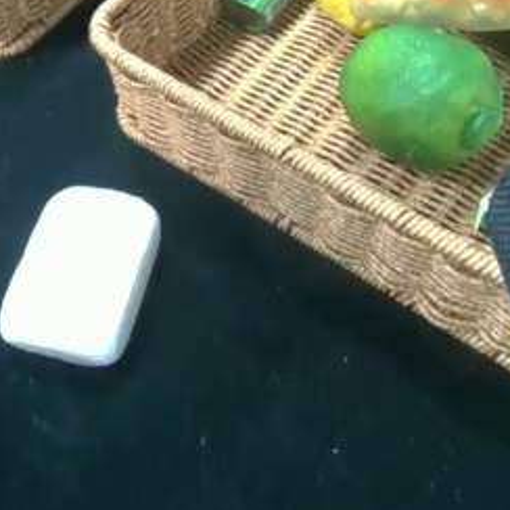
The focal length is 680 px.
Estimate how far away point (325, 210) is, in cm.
30.3
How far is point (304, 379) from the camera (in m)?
0.30
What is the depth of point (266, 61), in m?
0.40
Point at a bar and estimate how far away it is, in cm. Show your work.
Location: (84, 272)
Edges: (53, 356), (109, 189)
Apparent size = √((109 − 53)² + (356 − 189)²) = 176 px
Actual size ≈ 8.7 cm
Distance from the camera = focal length × actual size / apparent size = 680 × 8.7 / 176 = 33.6 cm
